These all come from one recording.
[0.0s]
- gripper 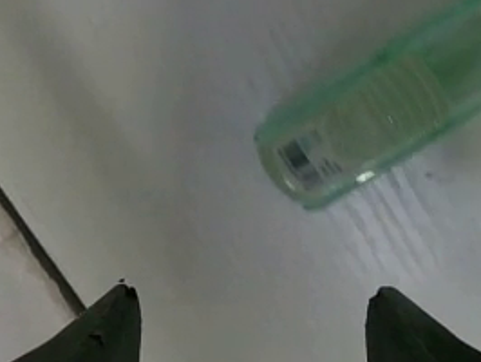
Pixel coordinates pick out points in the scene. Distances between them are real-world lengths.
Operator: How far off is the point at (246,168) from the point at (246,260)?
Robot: Around 2.9 cm.
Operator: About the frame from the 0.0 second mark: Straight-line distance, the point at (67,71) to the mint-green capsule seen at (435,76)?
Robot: Around 10.3 cm.
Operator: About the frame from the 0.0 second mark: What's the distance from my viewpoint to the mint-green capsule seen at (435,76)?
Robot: Around 15.8 cm.
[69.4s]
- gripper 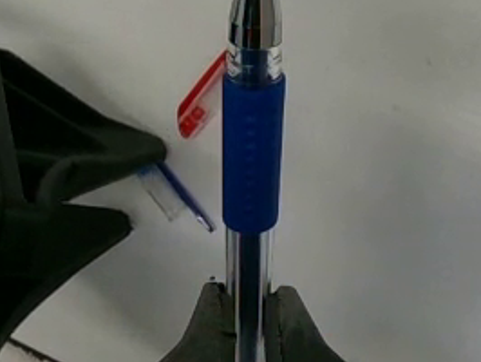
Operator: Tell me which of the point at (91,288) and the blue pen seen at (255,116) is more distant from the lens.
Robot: The point at (91,288).
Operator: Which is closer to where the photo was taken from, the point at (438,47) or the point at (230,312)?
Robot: The point at (230,312).
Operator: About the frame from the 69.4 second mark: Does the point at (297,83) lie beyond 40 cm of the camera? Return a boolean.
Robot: False
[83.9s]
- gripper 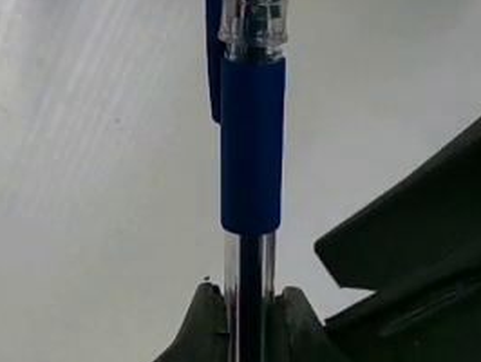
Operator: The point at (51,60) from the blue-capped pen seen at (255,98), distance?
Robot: Around 17.2 cm.
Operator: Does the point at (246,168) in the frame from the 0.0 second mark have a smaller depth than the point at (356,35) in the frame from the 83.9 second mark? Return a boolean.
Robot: True
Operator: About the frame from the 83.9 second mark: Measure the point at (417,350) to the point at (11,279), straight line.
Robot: Around 22.7 cm.
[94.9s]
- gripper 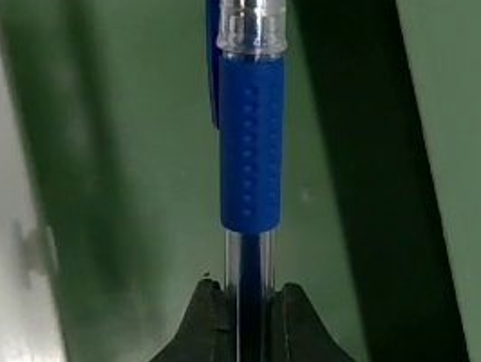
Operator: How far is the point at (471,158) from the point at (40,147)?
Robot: Around 13.9 cm.
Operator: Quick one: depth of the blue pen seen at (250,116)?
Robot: Around 11.3 cm.
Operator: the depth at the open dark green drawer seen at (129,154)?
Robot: Around 24.9 cm.
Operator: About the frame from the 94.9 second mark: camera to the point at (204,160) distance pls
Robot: Around 25.6 cm.
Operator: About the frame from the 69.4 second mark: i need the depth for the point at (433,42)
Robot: Around 24.7 cm.
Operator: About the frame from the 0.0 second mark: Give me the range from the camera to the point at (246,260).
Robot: Around 20.7 cm.
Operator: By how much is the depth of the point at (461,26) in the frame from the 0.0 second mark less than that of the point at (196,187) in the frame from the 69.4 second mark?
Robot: 14.7 cm.
